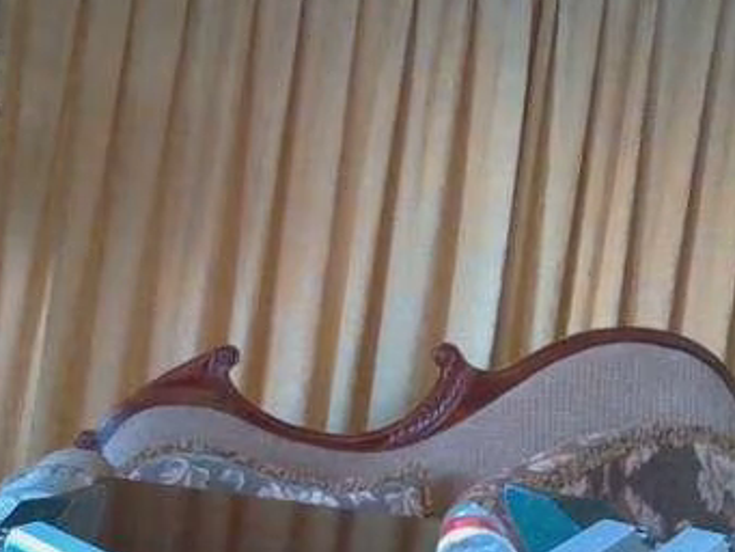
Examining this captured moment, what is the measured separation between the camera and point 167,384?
2.088 meters

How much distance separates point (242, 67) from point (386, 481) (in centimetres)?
140.4

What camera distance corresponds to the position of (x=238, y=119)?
267.0cm

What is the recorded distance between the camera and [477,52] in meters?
2.786

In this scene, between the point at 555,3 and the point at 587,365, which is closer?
the point at 587,365

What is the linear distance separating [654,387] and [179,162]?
1.512 meters

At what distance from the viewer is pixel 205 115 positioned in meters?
2.656

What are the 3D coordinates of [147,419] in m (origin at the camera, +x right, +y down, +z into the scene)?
(-0.544, 0.354, 2.046)

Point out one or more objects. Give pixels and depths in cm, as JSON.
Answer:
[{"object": "bottle", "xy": [475, 537], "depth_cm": 73.7}]

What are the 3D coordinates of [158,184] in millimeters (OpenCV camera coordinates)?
(-660, -290, 2630)

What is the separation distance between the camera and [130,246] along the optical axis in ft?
8.577

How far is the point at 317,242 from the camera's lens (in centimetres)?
269.0

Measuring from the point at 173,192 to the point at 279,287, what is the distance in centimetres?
44.7

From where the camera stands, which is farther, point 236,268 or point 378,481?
point 236,268

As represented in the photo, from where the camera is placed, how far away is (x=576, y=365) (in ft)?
7.348

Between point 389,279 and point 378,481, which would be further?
point 389,279

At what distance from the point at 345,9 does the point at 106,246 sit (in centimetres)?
106.6

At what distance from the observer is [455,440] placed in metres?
2.172
